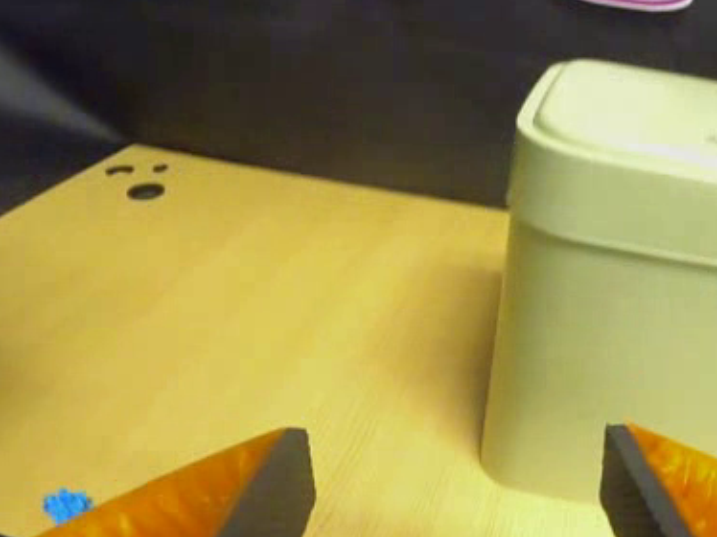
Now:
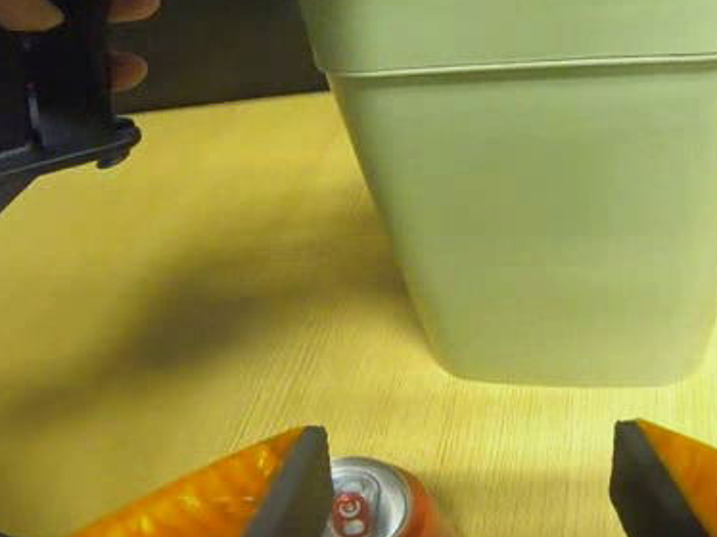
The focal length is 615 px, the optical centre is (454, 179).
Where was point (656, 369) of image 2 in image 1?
hidden
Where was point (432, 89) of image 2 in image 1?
[600, 257]
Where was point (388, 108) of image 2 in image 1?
[559, 264]
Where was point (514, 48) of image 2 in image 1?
[686, 245]
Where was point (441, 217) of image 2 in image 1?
[559, 357]
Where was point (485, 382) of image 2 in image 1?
[528, 493]
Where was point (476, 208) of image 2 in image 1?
[593, 355]
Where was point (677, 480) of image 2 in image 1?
on the gripper
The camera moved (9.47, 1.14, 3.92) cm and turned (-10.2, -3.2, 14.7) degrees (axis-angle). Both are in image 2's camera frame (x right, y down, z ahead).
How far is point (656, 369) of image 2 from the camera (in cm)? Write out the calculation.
Same point in image 1: hidden, so can't triangulate
Depth: about 30.8 cm
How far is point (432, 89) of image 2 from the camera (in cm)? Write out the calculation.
Same point in image 1: (600, 257)
Lens distortion: too large to triangulate
Depth: about 23.0 cm
